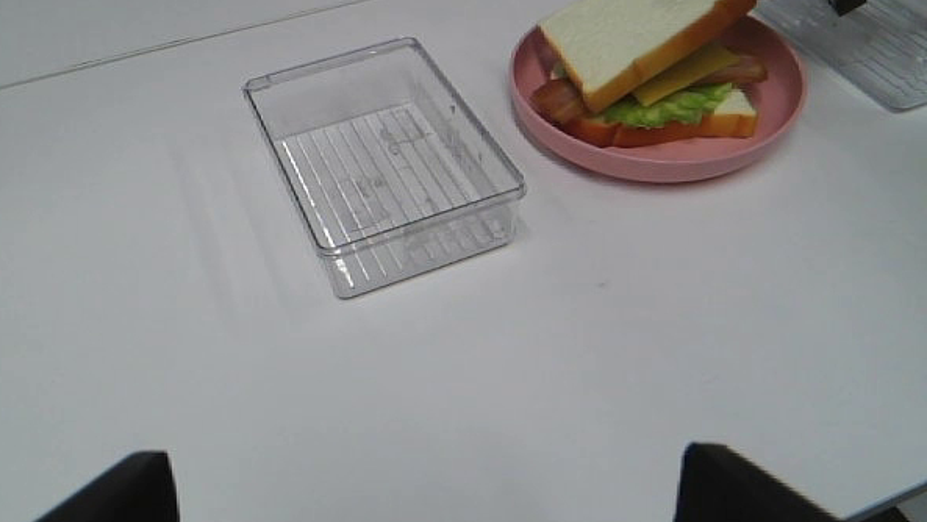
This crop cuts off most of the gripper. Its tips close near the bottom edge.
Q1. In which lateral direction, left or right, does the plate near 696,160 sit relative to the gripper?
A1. Right

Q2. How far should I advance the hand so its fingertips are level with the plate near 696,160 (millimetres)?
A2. ~396 mm

